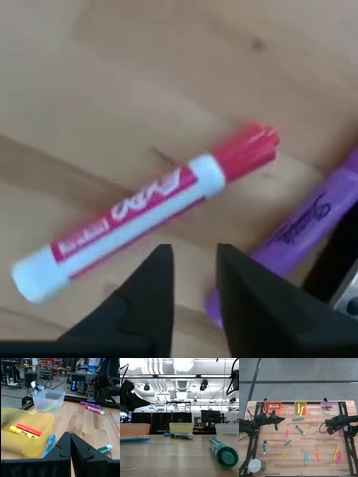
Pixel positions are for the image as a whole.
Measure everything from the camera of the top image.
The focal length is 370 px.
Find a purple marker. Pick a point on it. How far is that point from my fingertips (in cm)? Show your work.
Where the fingertips would meet: pixel (202, 262), depth ≈ 10.9 cm
Purple marker: pixel (332, 209), depth ≈ 15.3 cm
Ahead = object depth − fingertip depth = 15.3 − 10.9 = 4.4 cm
Right of the fingertips ≈ 5.9 cm
Down from the fingertips ≈ -1.5 cm
Total distance = √(ahead² + right² + down²) = √(4.4² + 5.9² + (-1.5)²) = 7.5 cm
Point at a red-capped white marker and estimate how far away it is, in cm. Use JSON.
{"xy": [145, 215], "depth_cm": 14.1}
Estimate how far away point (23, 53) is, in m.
0.130
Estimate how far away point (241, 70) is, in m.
0.146
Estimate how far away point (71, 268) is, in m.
0.142
